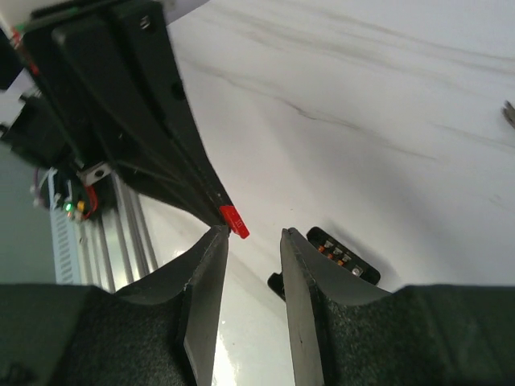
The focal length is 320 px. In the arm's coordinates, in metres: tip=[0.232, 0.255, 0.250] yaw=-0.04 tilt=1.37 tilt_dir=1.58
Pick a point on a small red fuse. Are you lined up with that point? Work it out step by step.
Small red fuse: at (234, 221)
Spot straight below the gripper: (309, 306)
Error right in the picture ≈ -0.013 m
Error up in the picture ≈ 0.015 m
Picture right, in the arm's axes = (cos(yaw), sin(yaw)) = (cos(-0.04), sin(-0.04)) = (0.999, -0.040)
Picture up, in the arm's axes = (-sin(yaw), cos(yaw)) = (0.040, 0.999)
Move = error right * picture right + error up * picture up = -0.013 * (0.999, -0.040) + 0.015 * (0.040, 0.999) = (-0.012, 0.016) m
New position = tip + move = (0.232, 0.255) + (-0.012, 0.016) = (0.220, 0.271) m
Distance to move = sqrt((-0.012)^2 + 0.016^2) = 0.02000 m
Lined up (within 0.02 m)? 0.02000 >= 0.02, so no
